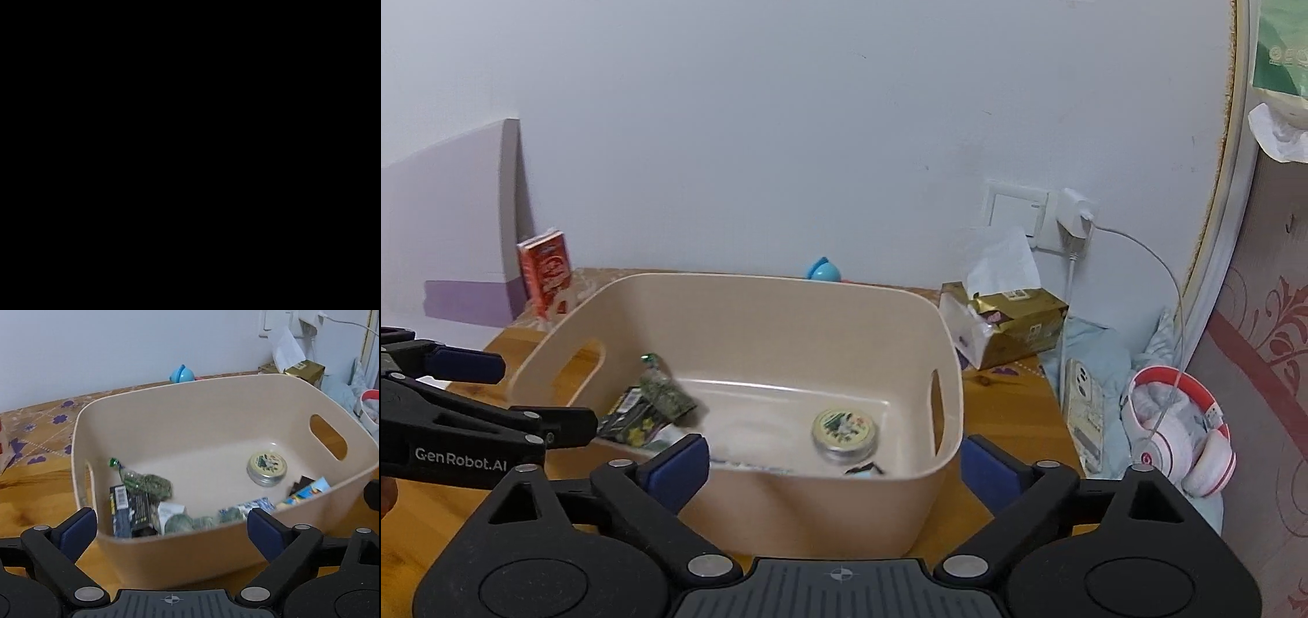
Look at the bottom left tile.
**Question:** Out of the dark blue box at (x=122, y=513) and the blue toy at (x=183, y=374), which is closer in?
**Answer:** The dark blue box

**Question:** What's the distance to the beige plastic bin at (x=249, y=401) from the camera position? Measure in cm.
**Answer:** 37.2 centimeters

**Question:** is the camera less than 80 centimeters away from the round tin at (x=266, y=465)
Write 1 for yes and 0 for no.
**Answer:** 1

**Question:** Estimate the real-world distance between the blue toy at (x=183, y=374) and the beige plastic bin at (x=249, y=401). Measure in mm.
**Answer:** 168 millimeters

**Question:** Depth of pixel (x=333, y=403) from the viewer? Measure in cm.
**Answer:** 30.9 centimeters

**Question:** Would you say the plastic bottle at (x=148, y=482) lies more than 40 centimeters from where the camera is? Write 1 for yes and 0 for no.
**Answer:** 0

